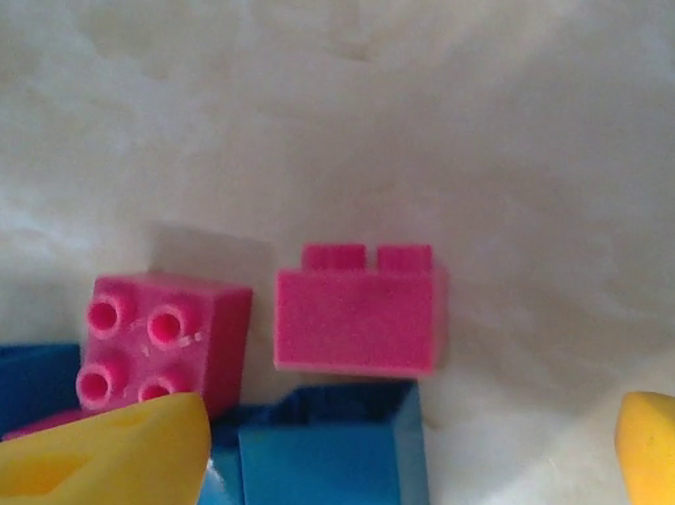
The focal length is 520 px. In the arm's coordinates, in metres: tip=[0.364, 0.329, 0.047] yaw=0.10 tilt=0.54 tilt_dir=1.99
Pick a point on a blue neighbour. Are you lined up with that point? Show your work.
Blue neighbour: at (340, 456)
Going straight down, the gripper lands at: (439, 375)
Offset right in the picture ≈ -0.015 m
Offset up in the picture ≈ -0.010 m
Picture right, in the arm's axes = (cos(yaw), sin(yaw)) = (cos(0.10), sin(0.10)) = (0.995, 0.100)
Picture up, in the arm's axes = (-sin(yaw), cos(yaw)) = (-0.100, 0.995)
Move = offset right * picture right + offset up * picture up = -0.015 * (0.995, 0.100) + (-0.010) * (-0.100, 0.995) = (-0.014, -0.011) m
Target = tip + move = (0.364, 0.329) + (-0.014, -0.011) = (0.350, 0.318) m
Distance to move = sqrt((-0.014)^2 + (-0.011)^2) = 0.018 m
Lined up (within 0.02 m)? 0.018 < 0.02, so yes
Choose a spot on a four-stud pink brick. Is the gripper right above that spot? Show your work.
Four-stud pink brick: at (153, 336)
Going straight down, the gripper lands at: (439, 375)
Offset right in the picture ≈ -0.060 m
Offset up in the picture ≈ 0.012 m
Picture right, in the arm's axes = (cos(yaw), sin(yaw)) = (cos(0.10), sin(0.10)) = (0.995, 0.100)
Picture up, in the arm's axes = (-sin(yaw), cos(yaw)) = (-0.100, 0.995)
Move = offset right * picture right + offset up * picture up = -0.060 * (0.995, 0.100) + 0.012 * (-0.100, 0.995) = (-0.061, 0.006) m
Target = tip + move = (0.364, 0.329) + (-0.061, 0.006) = (0.303, 0.335) m
Distance to move = sqrt((-0.061)^2 + 0.006^2) = 0.061 m
Lined up (within 0.02 m)? 0.061 >= 0.02, so no
